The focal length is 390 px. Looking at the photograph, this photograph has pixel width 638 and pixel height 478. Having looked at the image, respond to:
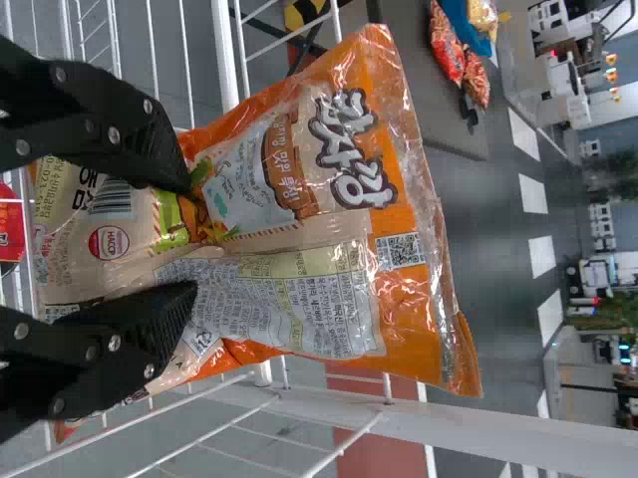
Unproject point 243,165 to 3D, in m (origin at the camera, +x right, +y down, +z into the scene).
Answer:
(-0.034, -0.030, 0.166)

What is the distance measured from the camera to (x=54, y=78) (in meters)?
0.11

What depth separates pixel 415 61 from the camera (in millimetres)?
1040

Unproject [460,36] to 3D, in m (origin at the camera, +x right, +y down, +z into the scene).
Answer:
(0.439, -0.646, 1.252)

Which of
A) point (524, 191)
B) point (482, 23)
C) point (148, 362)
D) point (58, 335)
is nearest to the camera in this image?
point (58, 335)

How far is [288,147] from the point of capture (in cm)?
15.7

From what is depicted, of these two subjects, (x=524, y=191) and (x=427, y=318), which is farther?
(x=524, y=191)

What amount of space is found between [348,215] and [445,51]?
116.2cm

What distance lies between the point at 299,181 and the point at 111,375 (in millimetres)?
97

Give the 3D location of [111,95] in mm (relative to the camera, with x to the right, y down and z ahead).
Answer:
(-72, -48, 133)

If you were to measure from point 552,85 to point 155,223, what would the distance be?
713.9 centimetres

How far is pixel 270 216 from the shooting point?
0.544 feet

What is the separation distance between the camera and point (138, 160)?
0.486ft

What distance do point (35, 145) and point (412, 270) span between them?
13.4cm

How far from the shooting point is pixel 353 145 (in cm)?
15.8

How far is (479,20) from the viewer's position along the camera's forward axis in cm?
122.1

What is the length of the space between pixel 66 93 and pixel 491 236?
440.4 cm

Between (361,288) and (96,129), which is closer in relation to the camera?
(96,129)

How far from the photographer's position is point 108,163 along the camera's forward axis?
0.466 feet

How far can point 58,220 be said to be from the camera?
0.16 meters

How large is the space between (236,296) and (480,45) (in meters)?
1.46

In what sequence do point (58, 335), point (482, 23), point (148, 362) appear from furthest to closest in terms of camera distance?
point (482, 23) > point (148, 362) > point (58, 335)
